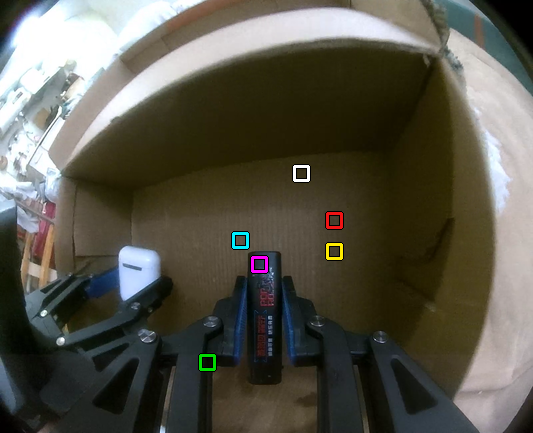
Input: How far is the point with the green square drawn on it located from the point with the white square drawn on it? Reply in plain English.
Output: Going straight from the point with the green square drawn on it to the point with the white square drawn on it covers 13.9 centimetres.
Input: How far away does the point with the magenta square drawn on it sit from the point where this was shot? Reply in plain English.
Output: Along the camera's viewing axis, the point with the magenta square drawn on it is 11.2 centimetres out.
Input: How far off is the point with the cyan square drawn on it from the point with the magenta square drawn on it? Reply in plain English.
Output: Going straight from the point with the magenta square drawn on it to the point with the cyan square drawn on it covers 5.8 centimetres.
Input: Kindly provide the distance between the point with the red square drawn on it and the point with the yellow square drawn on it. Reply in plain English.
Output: Between the point with the red square drawn on it and the point with the yellow square drawn on it, the distance is 2.3 centimetres.
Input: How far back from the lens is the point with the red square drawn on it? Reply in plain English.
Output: The point with the red square drawn on it has a depth from the camera of 14.4 centimetres.
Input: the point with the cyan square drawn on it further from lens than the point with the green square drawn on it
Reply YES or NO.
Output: YES.
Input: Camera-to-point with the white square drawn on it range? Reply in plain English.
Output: The camera sees the point with the white square drawn on it at a depth of 15.3 centimetres.
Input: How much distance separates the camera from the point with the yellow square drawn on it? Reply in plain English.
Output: The range from the camera to the point with the yellow square drawn on it is 14.3 centimetres.
